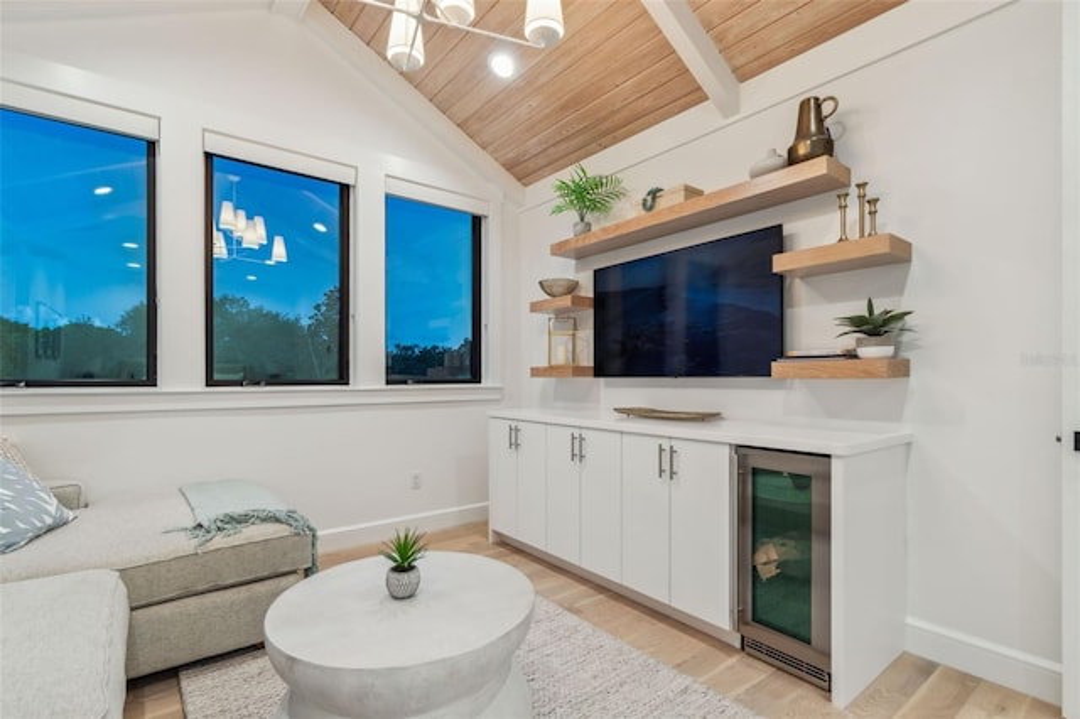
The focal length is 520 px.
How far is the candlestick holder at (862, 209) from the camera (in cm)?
214.6
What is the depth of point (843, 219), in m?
2.213
